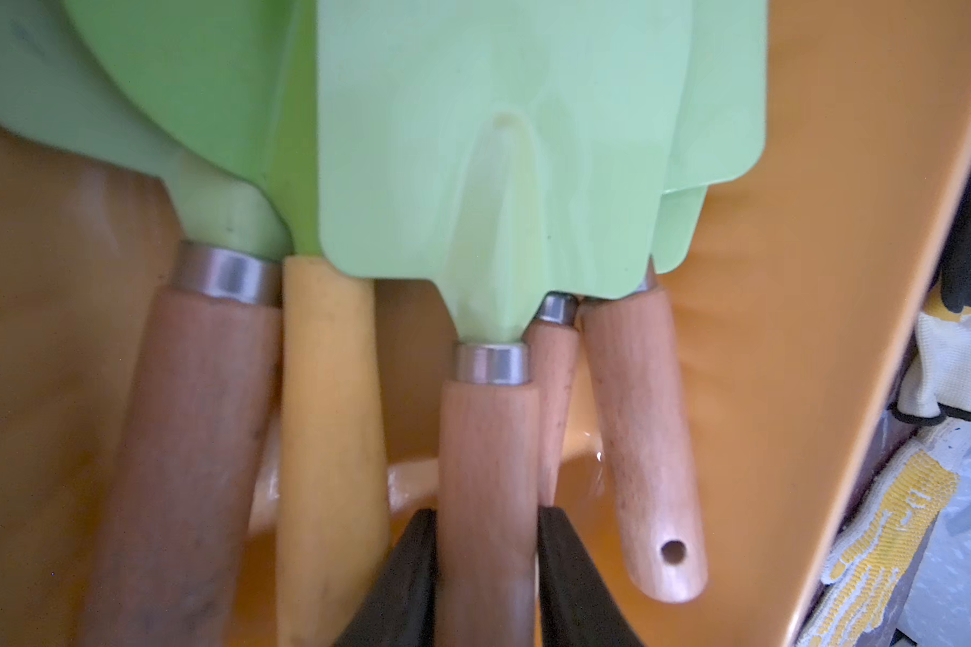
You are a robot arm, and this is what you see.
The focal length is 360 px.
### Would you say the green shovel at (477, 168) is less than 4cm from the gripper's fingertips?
no

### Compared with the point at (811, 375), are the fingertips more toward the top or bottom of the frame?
bottom

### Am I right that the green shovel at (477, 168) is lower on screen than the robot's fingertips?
no

